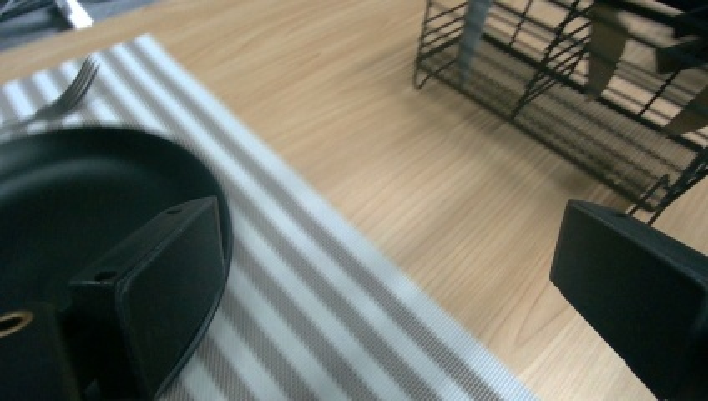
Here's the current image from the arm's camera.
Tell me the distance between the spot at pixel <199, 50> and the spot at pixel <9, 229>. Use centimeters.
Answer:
21.6
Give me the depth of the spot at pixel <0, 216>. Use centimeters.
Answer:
22.2
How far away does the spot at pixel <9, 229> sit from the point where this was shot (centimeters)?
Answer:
22.0
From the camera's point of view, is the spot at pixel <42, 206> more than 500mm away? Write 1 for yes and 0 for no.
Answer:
0
